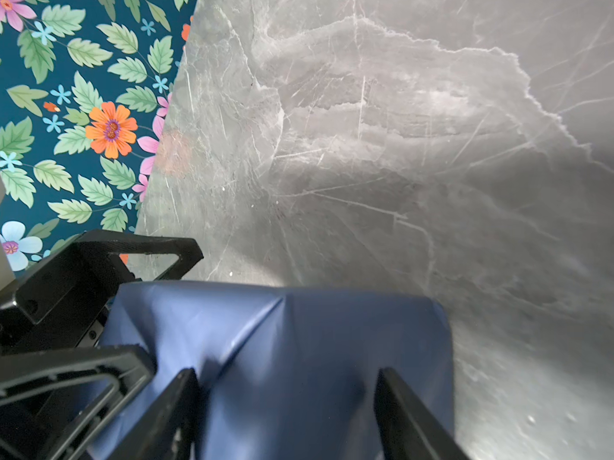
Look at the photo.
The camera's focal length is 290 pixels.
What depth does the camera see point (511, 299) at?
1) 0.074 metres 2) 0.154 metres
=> 2
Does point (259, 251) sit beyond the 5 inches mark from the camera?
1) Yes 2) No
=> 1
